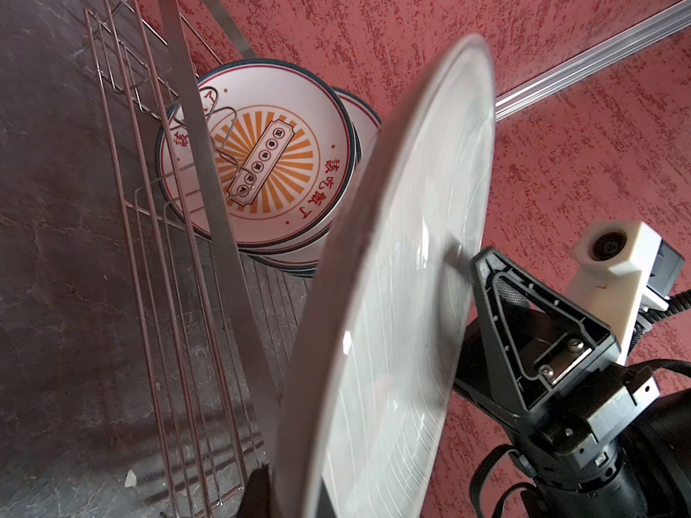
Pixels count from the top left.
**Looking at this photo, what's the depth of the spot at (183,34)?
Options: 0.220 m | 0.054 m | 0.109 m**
0.220 m

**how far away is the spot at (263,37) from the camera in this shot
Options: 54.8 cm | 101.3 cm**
54.8 cm

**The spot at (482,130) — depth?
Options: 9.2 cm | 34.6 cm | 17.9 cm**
17.9 cm

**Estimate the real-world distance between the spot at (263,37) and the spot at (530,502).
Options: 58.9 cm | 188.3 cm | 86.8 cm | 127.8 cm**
58.9 cm

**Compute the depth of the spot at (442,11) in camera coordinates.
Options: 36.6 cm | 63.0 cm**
63.0 cm

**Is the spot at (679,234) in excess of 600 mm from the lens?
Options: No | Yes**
Yes

